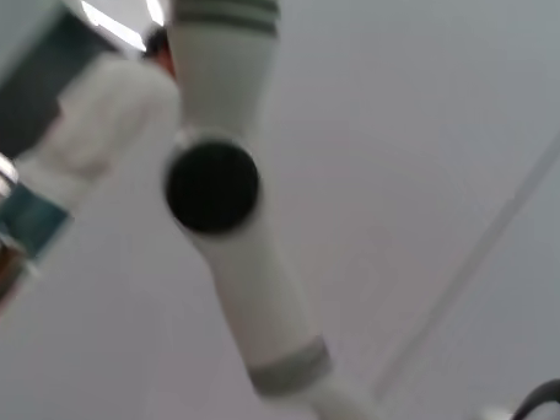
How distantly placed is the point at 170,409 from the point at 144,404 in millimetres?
28

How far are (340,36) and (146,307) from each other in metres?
0.356

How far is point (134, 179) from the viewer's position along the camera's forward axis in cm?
80.0

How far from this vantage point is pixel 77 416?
779mm

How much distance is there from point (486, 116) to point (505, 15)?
107 millimetres

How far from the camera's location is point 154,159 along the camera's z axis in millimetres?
800

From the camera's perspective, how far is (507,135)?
79.6 cm

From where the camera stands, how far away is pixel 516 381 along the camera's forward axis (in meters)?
0.781

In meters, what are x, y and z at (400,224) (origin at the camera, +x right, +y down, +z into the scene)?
(0.129, 0.015, 0.791)

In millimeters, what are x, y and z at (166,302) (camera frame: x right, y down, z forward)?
(-121, 99, 789)

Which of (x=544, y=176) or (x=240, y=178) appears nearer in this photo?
(x=240, y=178)

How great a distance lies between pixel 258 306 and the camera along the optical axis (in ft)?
1.362

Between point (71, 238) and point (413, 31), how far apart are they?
1.395ft

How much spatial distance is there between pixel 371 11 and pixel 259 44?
1.377 ft

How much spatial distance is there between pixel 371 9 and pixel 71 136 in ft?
3.081

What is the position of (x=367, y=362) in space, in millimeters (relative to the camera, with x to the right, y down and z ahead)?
(93, 162, 782)

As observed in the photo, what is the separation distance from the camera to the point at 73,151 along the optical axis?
5.150 ft

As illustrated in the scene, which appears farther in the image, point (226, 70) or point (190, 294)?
point (190, 294)

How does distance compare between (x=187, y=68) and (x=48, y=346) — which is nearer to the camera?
(x=187, y=68)

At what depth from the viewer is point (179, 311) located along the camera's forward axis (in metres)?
0.789

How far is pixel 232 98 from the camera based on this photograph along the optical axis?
16.25 inches
